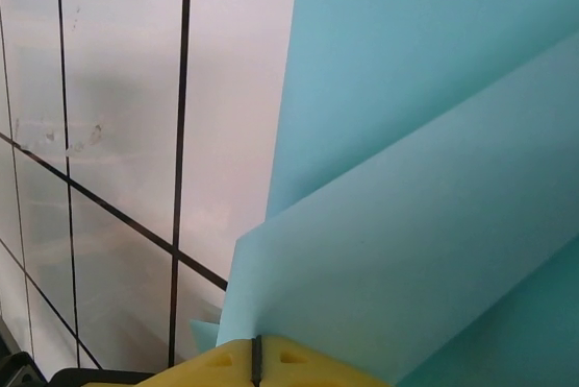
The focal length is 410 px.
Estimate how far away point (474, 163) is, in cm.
6.6
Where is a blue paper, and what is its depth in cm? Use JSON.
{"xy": [393, 257], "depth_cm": 7.6}
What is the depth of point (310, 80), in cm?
9.5
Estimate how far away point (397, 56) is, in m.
0.079
